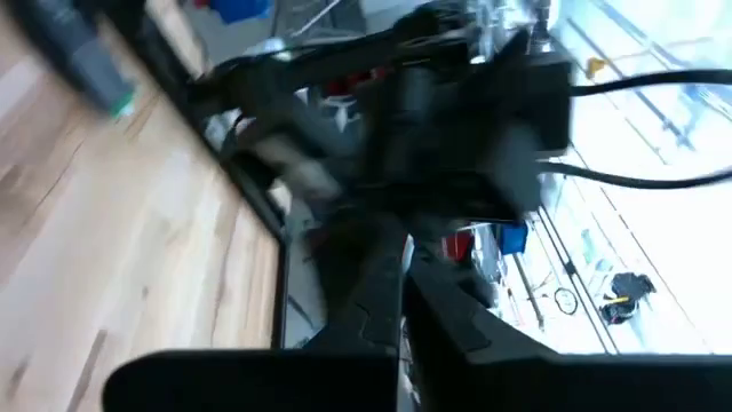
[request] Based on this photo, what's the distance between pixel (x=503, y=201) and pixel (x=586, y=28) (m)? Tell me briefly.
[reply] Straight-line distance, pixel (x=503, y=201) to pixel (x=586, y=28): 4.68 metres.
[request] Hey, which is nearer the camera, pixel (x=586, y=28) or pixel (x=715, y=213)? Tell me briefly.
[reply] Between pixel (x=586, y=28) and pixel (x=715, y=213), the one more in the foreground is pixel (x=715, y=213).
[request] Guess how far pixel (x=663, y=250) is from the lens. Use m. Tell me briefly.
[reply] Relative to the camera, pixel (x=663, y=250) sits at a depth of 3.55 metres.
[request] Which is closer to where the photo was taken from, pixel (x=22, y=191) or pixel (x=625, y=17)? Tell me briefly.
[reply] Of pixel (x=22, y=191) and pixel (x=625, y=17), the one in front from the camera's view is pixel (x=22, y=191).
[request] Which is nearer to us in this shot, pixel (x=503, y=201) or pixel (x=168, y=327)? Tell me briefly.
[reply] Comparing pixel (x=503, y=201) and pixel (x=168, y=327), the smaller distance from the camera belongs to pixel (x=503, y=201).
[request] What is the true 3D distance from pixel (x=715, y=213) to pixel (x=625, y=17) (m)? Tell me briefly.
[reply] A straight line from pixel (x=715, y=213) to pixel (x=625, y=17) would be 1.98 metres long.
